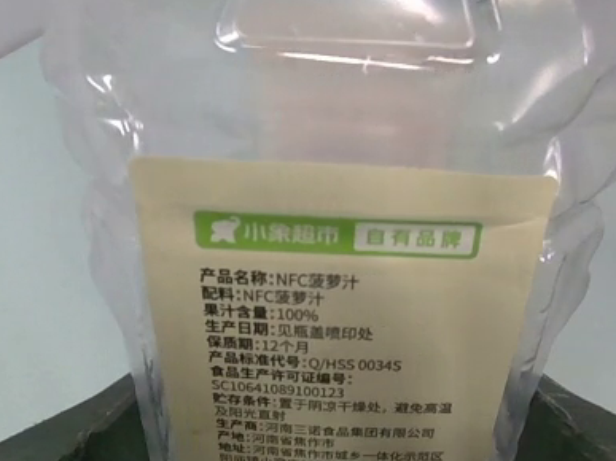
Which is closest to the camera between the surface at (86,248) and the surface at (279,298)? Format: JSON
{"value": "surface at (279,298)"}
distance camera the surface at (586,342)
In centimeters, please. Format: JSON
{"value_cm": 40.0}
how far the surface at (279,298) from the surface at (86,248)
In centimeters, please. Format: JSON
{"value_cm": 45.8}
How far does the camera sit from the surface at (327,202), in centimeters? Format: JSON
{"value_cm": 8.0}
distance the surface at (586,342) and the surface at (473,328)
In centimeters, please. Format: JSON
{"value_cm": 35.5}
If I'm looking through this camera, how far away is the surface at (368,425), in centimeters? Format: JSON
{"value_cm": 9.5}
